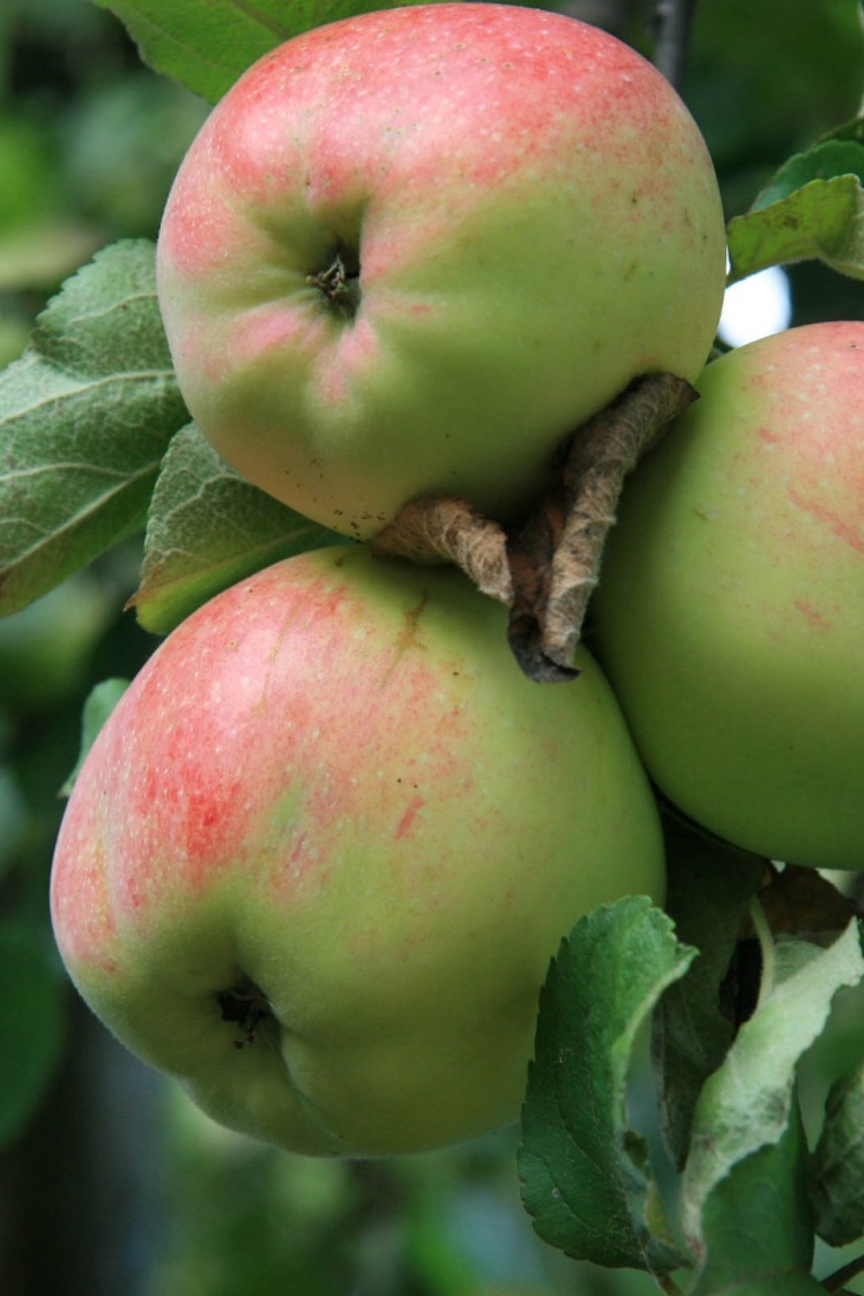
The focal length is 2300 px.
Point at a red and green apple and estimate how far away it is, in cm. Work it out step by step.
Location: (343, 853)
Edges: (203, 1107), (489, 600)
Span in the image = √((489 − 203)² + (1107 − 600)²) = 582 px
True span ≈ 7.3 cm
Distance = focal length × true span / span in the image = 2300 × 7.3 / 582 = 28.8 cm
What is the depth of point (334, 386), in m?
0.280
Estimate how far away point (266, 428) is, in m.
0.287
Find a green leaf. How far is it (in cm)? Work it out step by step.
Location: (591, 1092)
Edges: (589, 1257), (608, 906)
Span in the image = √((608 − 589)² + (1257 − 906)²) = 352 px
True span ≈ 4.3 cm
Distance = focal length × true span / span in the image = 2300 × 4.3 / 352 = 28.1 cm
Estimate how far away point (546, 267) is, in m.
0.273
